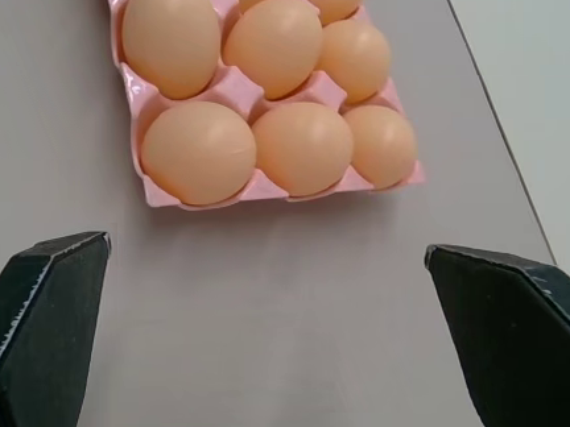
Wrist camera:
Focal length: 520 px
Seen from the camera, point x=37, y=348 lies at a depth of 6.3 centimeters.
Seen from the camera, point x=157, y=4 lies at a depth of 19.8 centimeters.
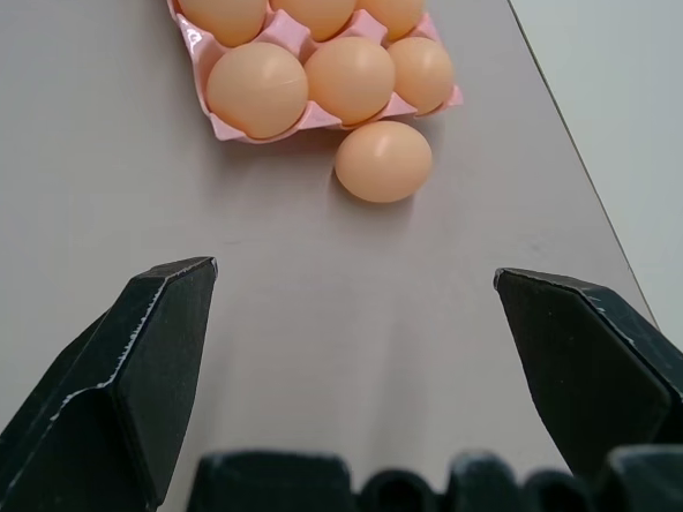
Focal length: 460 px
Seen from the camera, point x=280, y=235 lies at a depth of 20.1 centimeters.
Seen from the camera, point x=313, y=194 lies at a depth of 21.5 centimeters.
